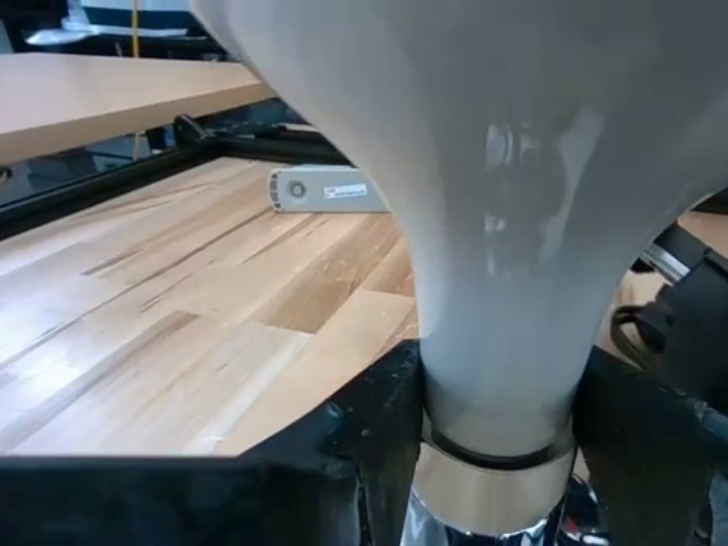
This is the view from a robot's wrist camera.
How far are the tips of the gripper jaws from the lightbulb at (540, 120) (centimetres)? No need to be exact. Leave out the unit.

7

